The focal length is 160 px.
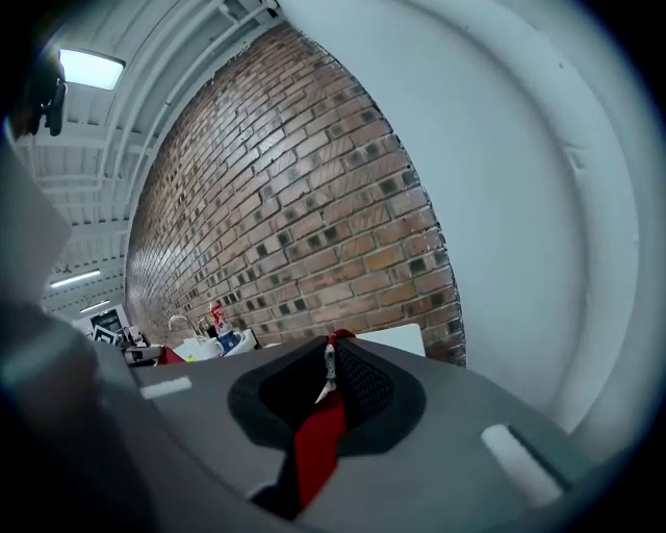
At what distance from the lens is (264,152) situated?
1.618 feet

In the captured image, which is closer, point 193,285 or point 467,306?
point 467,306

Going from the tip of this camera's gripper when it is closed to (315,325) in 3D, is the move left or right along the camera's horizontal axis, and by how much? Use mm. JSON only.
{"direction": "left", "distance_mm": 52}

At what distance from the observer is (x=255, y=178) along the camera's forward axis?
0.52 metres

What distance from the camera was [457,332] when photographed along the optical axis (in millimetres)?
410

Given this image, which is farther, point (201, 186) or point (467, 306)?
point (201, 186)

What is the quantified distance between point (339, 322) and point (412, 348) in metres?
0.25

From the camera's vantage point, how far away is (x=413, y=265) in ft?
1.39

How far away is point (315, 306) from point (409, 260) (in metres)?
0.34

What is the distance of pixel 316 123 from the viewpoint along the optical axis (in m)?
0.42

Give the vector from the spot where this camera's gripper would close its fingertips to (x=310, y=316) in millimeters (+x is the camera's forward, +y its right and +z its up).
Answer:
(447, -70, -150)

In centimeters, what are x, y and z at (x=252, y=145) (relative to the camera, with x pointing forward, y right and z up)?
(50.3, -31.4, 45.7)

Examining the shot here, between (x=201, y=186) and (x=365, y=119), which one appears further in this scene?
(x=201, y=186)

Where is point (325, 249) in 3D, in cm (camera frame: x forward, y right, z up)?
(49.2, -2.1, 3.7)

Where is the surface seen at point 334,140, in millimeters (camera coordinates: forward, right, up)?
(421, 8, 376)

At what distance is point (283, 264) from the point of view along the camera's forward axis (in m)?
0.55

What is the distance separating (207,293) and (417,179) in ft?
3.50

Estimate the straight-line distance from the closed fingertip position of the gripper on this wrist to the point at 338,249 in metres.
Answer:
0.38

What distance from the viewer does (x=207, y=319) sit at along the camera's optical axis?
787mm

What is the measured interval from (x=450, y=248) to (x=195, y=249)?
112.3cm

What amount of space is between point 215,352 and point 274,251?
1.721ft

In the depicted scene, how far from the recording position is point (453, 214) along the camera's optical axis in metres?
0.36

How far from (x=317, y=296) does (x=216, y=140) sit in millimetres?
872

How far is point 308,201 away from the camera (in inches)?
18.87

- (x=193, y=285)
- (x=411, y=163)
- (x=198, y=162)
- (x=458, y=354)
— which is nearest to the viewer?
(x=411, y=163)

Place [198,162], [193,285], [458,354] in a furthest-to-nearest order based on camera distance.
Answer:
1. [193,285]
2. [198,162]
3. [458,354]

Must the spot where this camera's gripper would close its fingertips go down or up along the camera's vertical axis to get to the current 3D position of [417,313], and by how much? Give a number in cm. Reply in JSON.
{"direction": "down", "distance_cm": 11.0}
